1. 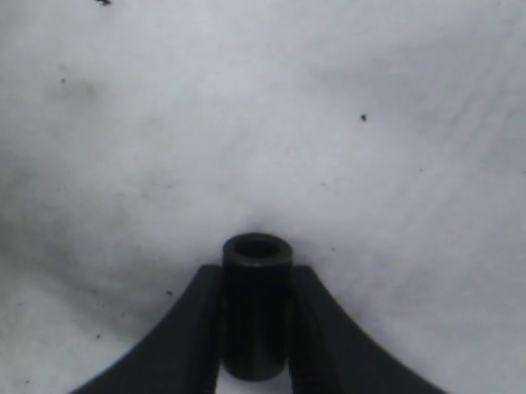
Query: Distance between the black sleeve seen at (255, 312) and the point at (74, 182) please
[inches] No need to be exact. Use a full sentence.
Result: From the black sleeve seen at (255, 312) to the point at (74, 182) it is 2 inches.
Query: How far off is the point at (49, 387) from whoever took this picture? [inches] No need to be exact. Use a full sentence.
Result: Measured from the camera, the point at (49, 387) is 5 inches away.
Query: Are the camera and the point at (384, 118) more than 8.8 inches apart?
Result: No
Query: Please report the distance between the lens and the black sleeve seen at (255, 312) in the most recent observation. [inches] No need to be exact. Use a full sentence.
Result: The camera sees the black sleeve seen at (255, 312) in the most recent observation at a depth of 4 inches.
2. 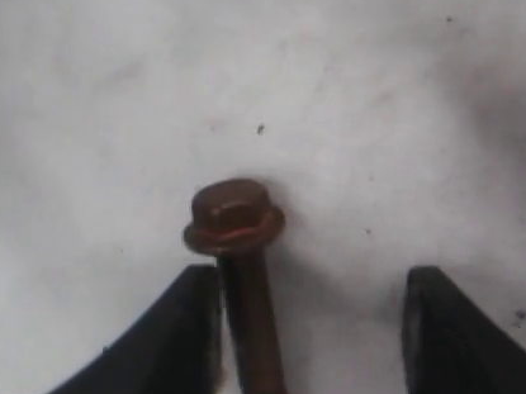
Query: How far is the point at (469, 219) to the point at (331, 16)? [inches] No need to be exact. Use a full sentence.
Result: Going straight from the point at (469, 219) to the point at (331, 16) covers 2 inches.
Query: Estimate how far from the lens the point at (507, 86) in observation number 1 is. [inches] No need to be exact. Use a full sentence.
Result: The distance from the camera to the point at (507, 86) in observation number 1 is 4 inches.
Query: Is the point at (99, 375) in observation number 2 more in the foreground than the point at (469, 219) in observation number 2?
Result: Yes
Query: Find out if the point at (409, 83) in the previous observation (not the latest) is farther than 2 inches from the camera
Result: Yes
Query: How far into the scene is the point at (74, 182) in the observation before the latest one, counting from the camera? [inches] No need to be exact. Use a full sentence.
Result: The point at (74, 182) in the observation before the latest one appears at a camera distance of 5 inches.
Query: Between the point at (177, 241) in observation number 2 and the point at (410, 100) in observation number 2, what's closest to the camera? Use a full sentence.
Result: In the comparison between the point at (177, 241) in observation number 2 and the point at (410, 100) in observation number 2, the closer to the camera is the point at (410, 100) in observation number 2.
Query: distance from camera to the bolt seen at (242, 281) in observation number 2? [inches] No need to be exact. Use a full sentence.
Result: By my estimate, the bolt seen at (242, 281) in observation number 2 is 5 inches from the camera.
